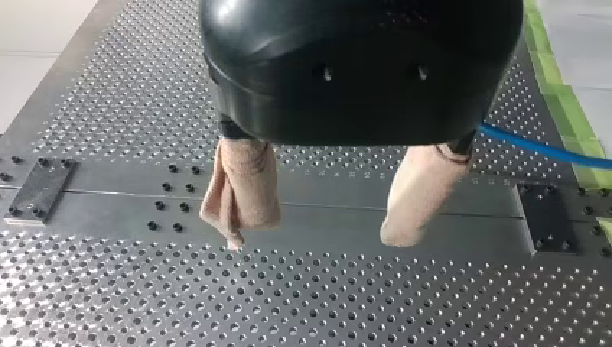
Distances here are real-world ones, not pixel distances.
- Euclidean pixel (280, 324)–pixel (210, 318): 3 in
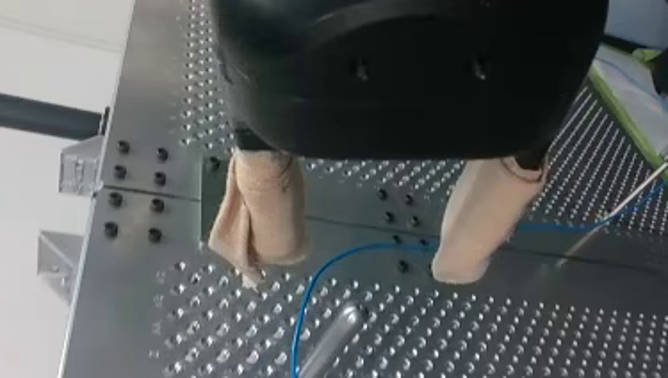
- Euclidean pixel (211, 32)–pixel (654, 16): 50 in
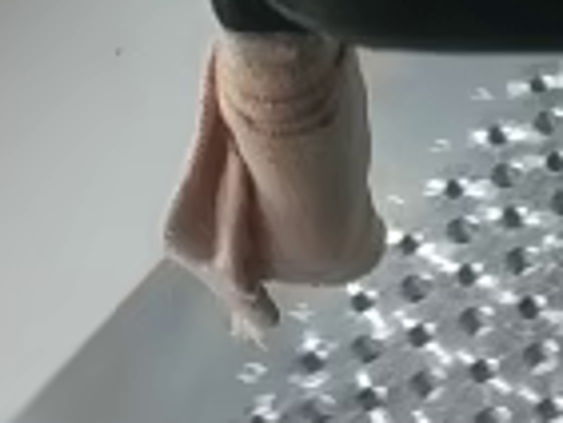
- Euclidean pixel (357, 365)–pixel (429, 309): 1 in
